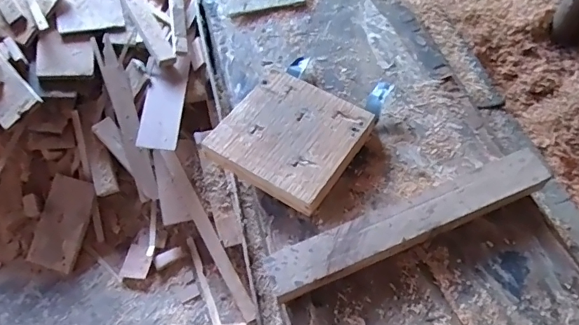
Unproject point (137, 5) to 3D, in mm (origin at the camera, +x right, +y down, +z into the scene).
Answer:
(-520, -537, 1576)

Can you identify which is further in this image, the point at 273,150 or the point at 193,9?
the point at 193,9

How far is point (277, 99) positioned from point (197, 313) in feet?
2.694

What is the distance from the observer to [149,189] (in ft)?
4.784

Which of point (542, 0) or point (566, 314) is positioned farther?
point (542, 0)

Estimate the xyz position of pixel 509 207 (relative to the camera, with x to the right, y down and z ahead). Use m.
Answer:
(0.324, 0.066, 0.676)

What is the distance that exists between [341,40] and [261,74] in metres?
0.177

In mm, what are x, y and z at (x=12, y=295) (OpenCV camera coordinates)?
(-835, 402, 1385)

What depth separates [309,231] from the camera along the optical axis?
2.251 feet

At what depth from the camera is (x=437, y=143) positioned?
75.4 centimetres

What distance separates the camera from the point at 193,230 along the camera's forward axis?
144.9 centimetres

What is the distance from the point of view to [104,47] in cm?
149.3

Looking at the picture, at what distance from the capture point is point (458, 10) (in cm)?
118.7

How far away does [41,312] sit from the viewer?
4.465 feet

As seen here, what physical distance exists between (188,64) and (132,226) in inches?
21.80

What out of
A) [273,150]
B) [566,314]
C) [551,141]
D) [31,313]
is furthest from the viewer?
[31,313]

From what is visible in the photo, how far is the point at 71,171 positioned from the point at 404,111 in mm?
1141

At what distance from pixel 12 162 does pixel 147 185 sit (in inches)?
16.86

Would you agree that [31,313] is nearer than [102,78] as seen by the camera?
Yes

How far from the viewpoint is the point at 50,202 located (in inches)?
58.74

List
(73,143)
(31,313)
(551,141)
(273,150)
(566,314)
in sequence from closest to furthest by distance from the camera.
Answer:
(566,314) < (273,150) < (551,141) < (31,313) < (73,143)

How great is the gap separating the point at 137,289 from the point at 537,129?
116.7 centimetres

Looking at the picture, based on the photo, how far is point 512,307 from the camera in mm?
602
